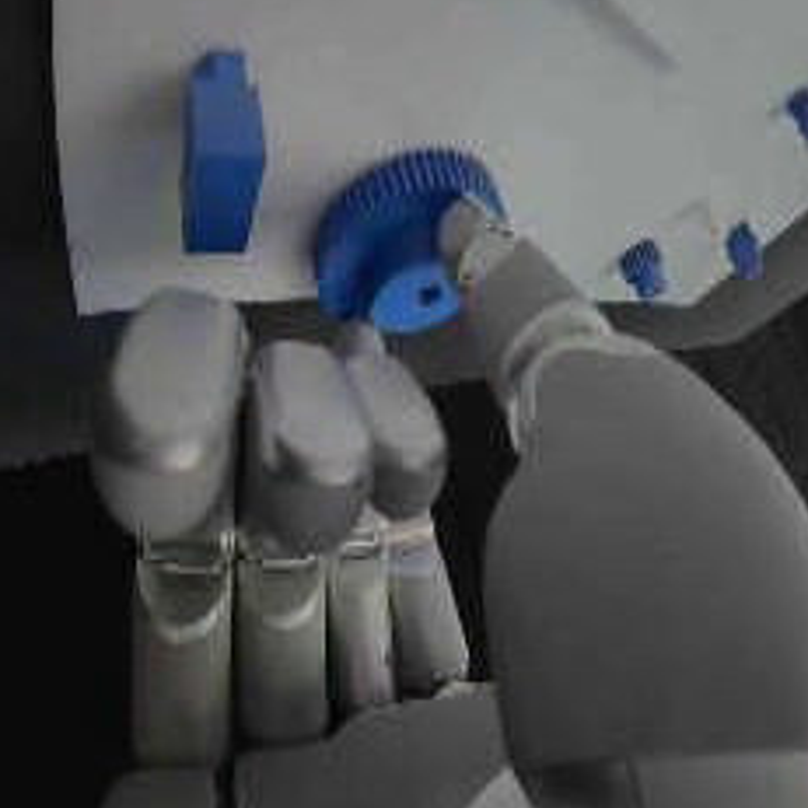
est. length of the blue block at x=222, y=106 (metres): 0.031
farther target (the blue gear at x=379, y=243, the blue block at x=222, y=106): blue gear
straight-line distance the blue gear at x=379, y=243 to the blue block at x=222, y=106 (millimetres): 58
